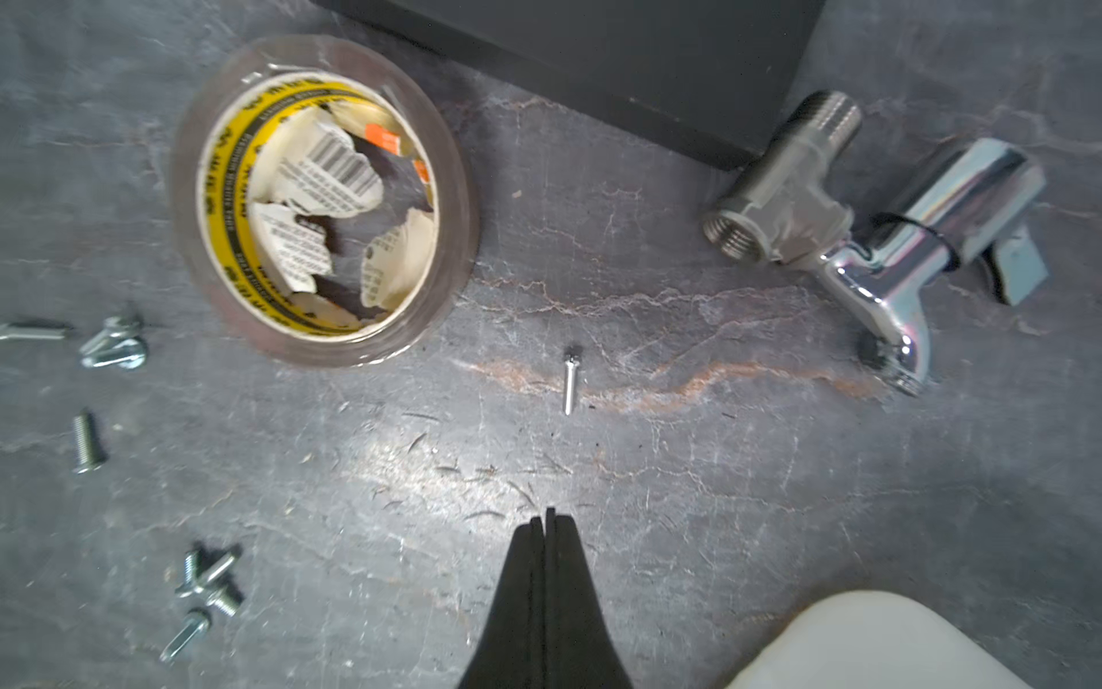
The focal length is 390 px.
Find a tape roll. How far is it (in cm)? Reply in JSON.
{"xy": [284, 75], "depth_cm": 12.1}
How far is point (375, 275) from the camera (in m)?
0.132
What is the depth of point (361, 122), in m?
0.134
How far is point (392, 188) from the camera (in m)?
0.146
